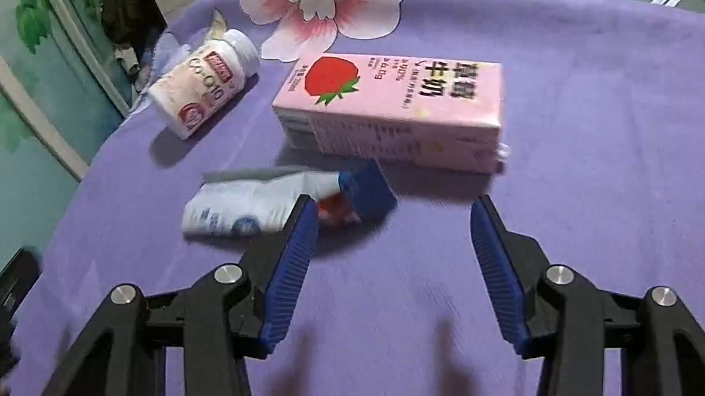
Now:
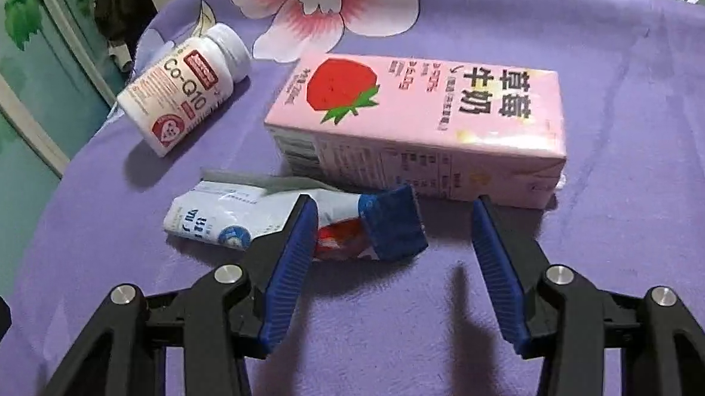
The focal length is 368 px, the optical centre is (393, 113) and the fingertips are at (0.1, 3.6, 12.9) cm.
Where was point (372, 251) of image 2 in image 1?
[355, 215]
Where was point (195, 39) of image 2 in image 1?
[213, 42]
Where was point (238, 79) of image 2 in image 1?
[249, 75]
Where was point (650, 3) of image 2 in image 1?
[606, 4]
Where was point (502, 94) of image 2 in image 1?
[453, 81]
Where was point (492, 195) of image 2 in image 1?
[447, 161]
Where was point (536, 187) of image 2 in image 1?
[480, 153]
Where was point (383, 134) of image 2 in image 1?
[361, 112]
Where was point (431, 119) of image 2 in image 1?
[397, 101]
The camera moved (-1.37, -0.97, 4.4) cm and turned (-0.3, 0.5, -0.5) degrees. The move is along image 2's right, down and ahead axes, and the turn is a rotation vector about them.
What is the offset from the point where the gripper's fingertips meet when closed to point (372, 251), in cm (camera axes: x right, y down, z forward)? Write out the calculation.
Same point in image 1: (355, 215)
Lens distortion: too large to triangulate
Estimated depth ≈ 13.3 cm
Right of the camera ≈ -0.8 cm
Down from the camera ≈ 5.2 cm
From the fingertips = (right, down, depth) - fingertips = (-0.8, 5.2, 13.3) - (0.1, 3.6, 12.9) = (-0.9, 1.6, 0.4) cm
Is that point where the fingertips would close? maybe
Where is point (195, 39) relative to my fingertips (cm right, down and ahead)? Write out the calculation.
Same point in image 1: (213, 42)
Lens distortion: too large to triangulate
Estimated depth ≈ 19.7 cm
Right of the camera ≈ -12.0 cm
Down from the camera ≈ -4.5 cm
From the fingertips = (right, down, depth) - fingertips = (-12.0, -4.5, 19.7) - (0.1, 3.6, 12.9) = (-12.1, -8.1, 6.8) cm
Is that point where the fingertips would close? no
